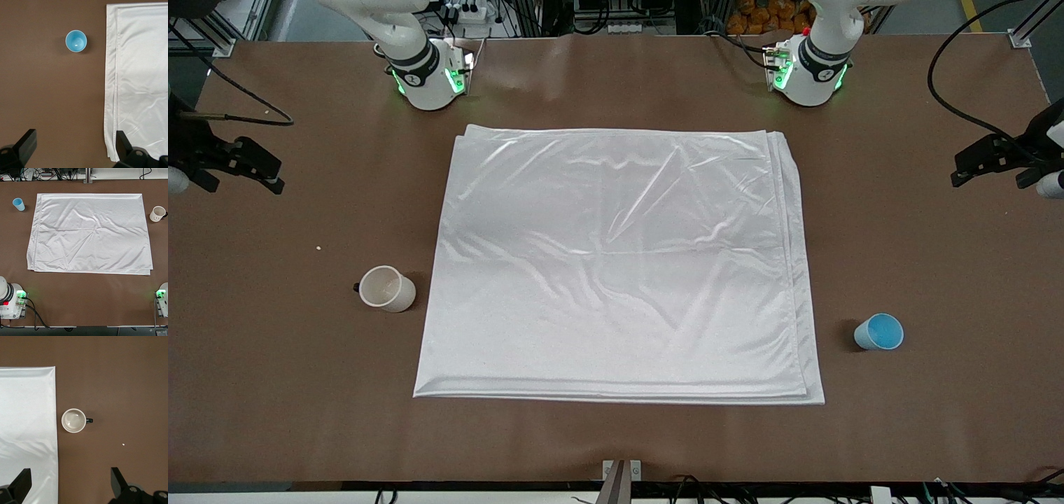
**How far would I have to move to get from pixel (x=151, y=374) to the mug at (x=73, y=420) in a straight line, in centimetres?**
~41.1 cm.

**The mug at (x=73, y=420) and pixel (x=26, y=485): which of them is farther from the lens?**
The mug at (x=73, y=420).

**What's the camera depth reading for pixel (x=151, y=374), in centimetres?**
~61.7 cm.

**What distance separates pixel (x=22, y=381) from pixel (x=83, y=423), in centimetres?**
~32.1 cm.

